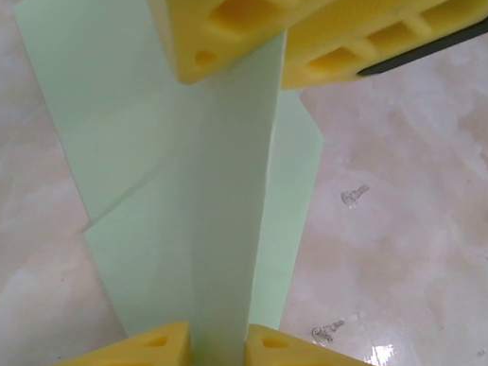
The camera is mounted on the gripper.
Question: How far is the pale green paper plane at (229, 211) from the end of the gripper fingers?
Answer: ~0.033 m

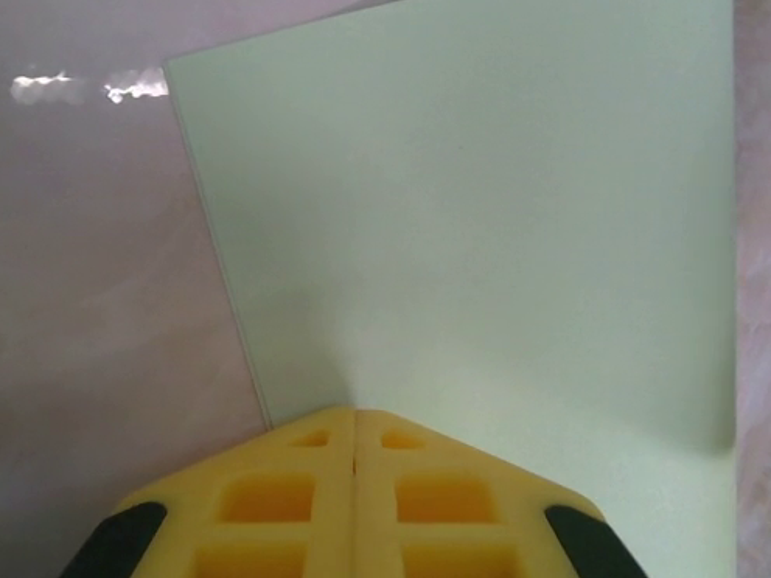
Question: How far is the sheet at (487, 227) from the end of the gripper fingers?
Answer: ~0.038 m

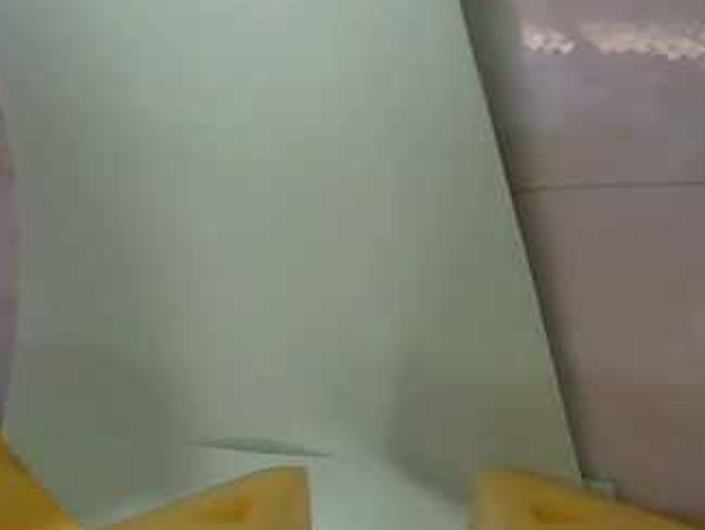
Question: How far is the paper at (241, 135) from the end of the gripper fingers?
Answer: ~0.048 m

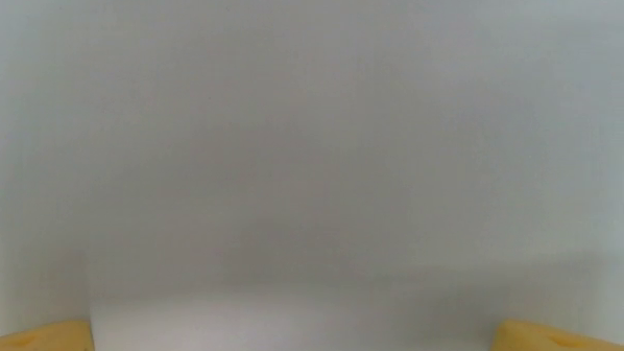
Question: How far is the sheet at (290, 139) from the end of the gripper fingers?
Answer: ~0.045 m

